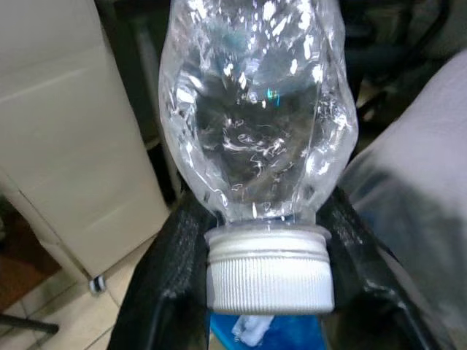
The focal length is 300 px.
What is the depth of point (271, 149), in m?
0.074
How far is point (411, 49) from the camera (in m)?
0.852
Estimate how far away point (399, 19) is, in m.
0.907
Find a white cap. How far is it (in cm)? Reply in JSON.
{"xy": [271, 270], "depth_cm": 5.9}
